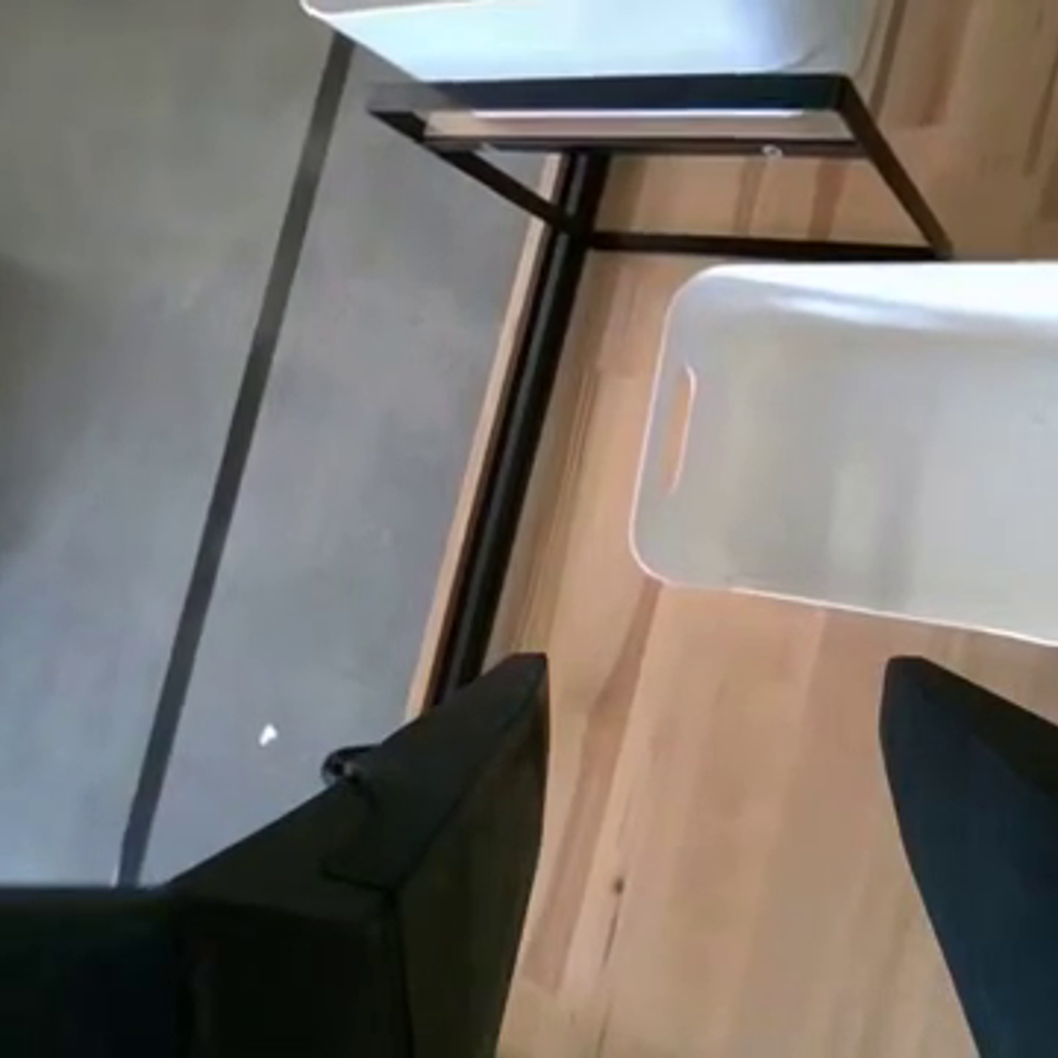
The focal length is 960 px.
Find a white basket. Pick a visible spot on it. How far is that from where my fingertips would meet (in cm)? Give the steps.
Where the fingertips would meet: pixel (736, 703), depth ~ 11.0 cm
White basket: pixel (906, 442), depth ~ 44.3 cm
Forward = object depth - fingertip depth = 44.3 - 11.0 = 33.3 cm
Right of the fingertips ~ 11.0 cm
Down from the fingertips ~ -6.3 cm
Straight-line distance = sqrt(forward**2 + right**2 + down**2) = sqrt(33.3**2 + 11.0**2 + (-6.3)**2) = 35.6 cm
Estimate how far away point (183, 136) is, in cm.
224.7
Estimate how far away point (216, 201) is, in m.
2.152
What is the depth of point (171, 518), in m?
2.056
